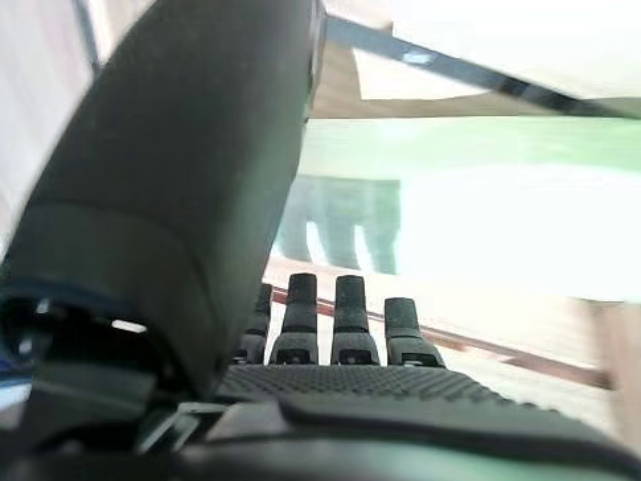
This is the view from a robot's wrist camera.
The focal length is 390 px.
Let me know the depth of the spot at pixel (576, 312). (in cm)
Depth: 27.4 cm.
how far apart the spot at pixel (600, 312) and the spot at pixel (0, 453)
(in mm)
~322 mm
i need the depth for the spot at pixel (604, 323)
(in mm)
The spot at pixel (604, 323) sits about 269 mm away.
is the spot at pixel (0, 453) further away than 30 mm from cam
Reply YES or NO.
YES
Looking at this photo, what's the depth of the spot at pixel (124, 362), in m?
It's roughly 0.051 m from the lens.
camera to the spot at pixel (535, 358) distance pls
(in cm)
27.2 cm.
